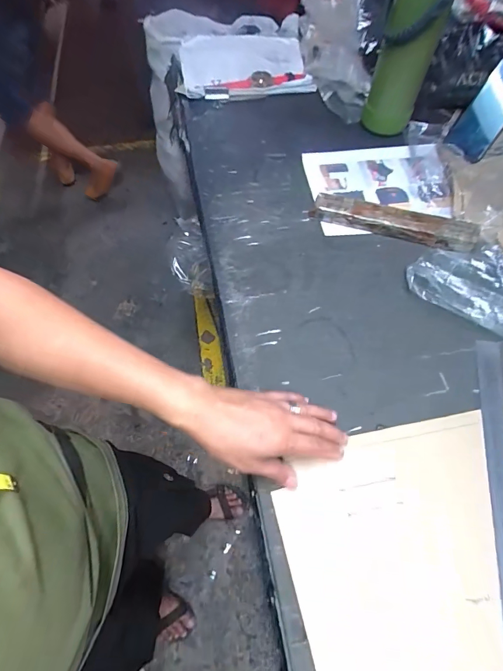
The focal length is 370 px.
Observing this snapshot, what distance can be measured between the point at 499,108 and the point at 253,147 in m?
0.477

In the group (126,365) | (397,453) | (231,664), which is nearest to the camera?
(126,365)

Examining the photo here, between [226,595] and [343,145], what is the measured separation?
1225 mm

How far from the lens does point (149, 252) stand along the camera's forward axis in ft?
5.790

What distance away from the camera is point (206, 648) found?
1035 mm

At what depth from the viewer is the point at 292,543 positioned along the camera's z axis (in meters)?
0.385

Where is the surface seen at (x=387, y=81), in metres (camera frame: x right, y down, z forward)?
(0.255, -0.476, 0.688)

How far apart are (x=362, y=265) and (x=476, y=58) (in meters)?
0.542

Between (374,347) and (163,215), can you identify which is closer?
(374,347)

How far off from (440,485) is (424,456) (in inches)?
1.34

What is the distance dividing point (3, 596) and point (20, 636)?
30mm

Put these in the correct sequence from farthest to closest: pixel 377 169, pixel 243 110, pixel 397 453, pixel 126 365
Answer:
pixel 243 110 → pixel 377 169 → pixel 397 453 → pixel 126 365

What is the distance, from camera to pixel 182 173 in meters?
1.244

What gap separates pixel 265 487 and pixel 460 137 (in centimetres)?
75.6

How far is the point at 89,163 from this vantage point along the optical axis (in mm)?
1754

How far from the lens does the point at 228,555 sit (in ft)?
3.732

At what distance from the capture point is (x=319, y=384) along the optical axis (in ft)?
1.569

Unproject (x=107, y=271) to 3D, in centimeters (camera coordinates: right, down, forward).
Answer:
(-71.9, -32.1, 182.8)

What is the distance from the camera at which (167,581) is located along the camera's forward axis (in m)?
1.106

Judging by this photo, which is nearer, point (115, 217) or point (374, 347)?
point (374, 347)

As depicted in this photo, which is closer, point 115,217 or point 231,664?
point 231,664

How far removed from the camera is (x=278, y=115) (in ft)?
2.637

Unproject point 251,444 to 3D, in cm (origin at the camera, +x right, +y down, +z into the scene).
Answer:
(0.0, 10.6, 35.9)
